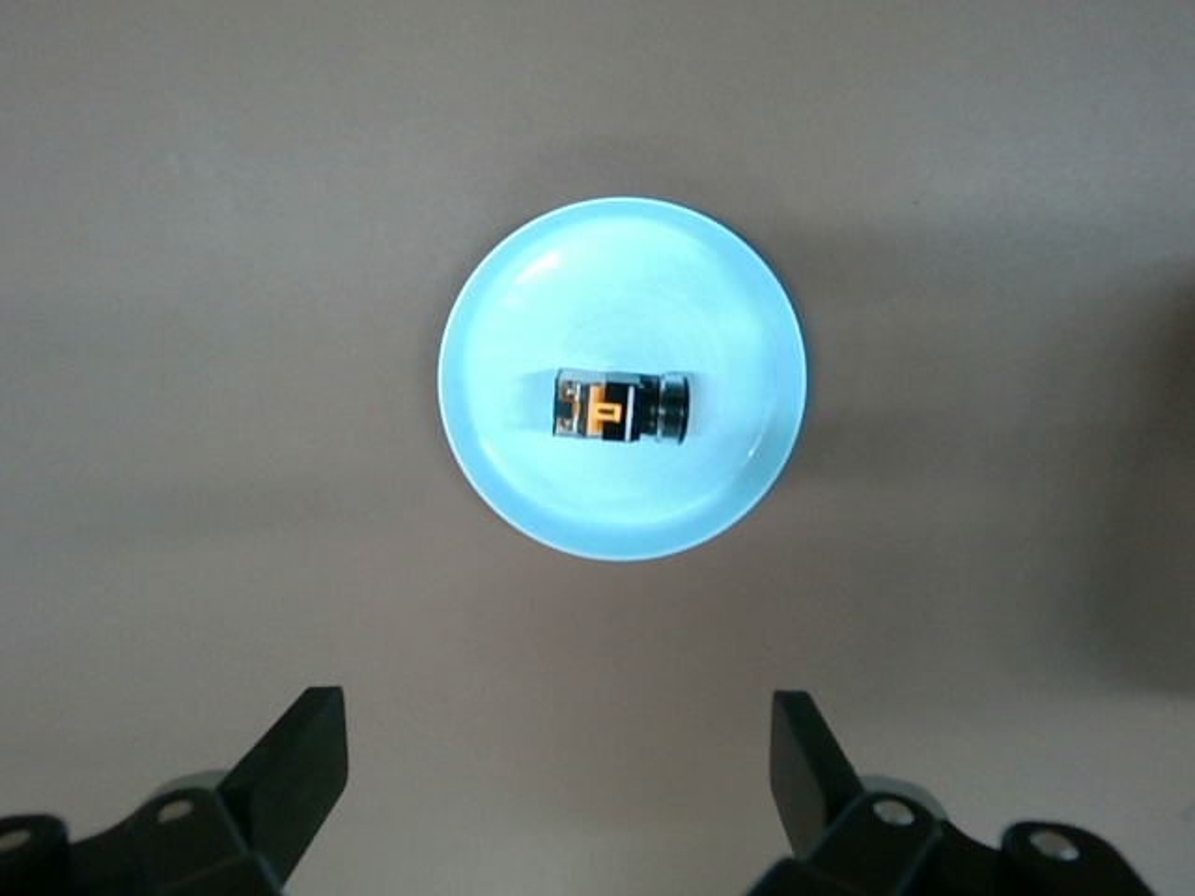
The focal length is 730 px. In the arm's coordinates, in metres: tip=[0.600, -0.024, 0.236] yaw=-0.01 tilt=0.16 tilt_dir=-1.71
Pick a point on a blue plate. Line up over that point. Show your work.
Blue plate: at (544, 506)
Going straight down, the gripper lands at: (592, 464)
Offset right in the image ≈ -0.027 m
Offset up in the image ≈ -0.022 m
Image right, in the arm's axes = (cos(yaw), sin(yaw)) = (cos(-0.01), sin(-0.01)) = (1.000, -0.010)
Image up, in the arm's axes = (-sin(yaw), cos(yaw)) = (0.010, 1.000)
Move = offset right · image right + offset up · image up = -0.027 · (1.000, -0.010) + (-0.022) · (0.010, 1.000) = (-0.027, -0.022) m
Goal = tip + move = (0.600, -0.024) + (-0.027, -0.022) = (0.573, -0.046) m
Distance to move = √((-0.027)² + (-0.022)²) = 0.035 m
Lined up before moving (within 0.02 m)? 0.035 ≥ 0.02, so no
